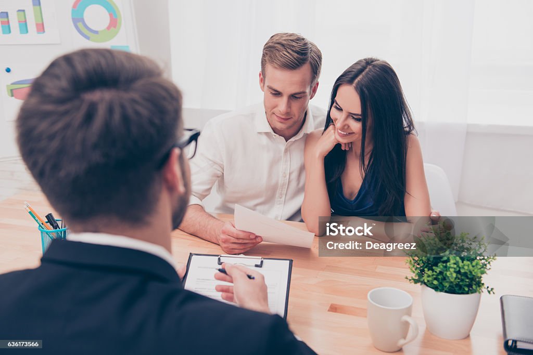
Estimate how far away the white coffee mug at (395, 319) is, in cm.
91.8
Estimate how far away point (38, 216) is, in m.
1.289
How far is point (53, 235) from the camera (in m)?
1.264
